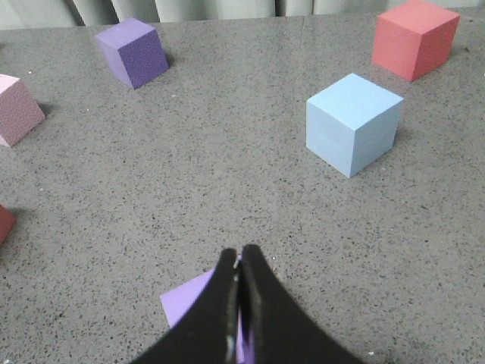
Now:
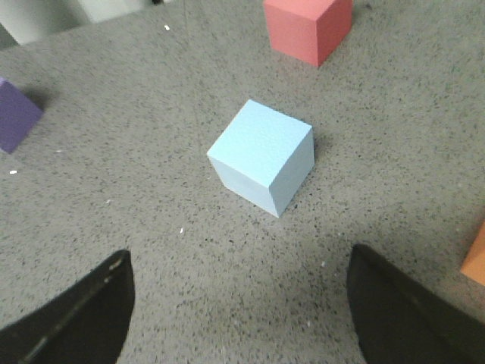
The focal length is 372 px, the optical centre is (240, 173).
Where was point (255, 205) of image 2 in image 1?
[329, 165]
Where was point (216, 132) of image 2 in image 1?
hidden
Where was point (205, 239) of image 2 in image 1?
[280, 179]
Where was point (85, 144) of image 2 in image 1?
[196, 95]
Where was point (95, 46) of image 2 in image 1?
[222, 34]
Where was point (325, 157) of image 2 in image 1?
[402, 145]
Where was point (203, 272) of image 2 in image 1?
[272, 201]
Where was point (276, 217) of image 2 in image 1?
[347, 177]
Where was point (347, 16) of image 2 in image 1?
[447, 47]
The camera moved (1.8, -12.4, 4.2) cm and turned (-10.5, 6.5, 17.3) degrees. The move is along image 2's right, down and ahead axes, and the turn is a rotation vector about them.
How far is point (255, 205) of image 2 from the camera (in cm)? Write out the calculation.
Match in image 1: (329, 165)
Lens distortion: small
Corrected for the turn = (329, 165) rotated by (10.5, -6.5, -17.3) degrees = (271, 77)
Parallax in y = 77 - 205 = -128 px
Pixels from centre = 77 - 173 = -96 px
Depth = (focal length * move down - pixels from centre * move ahead) / parallax = (372 * (-12.4) - (-96) * 4.2) / (-128) = (-4612.8 - (-403.2)) / (-128) = -4209.6 / (-128) = 32.9 cm
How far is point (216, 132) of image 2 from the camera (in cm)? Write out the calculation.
Match in image 1: hidden, so can't triangulate
Depth by eye: about 37.4 cm
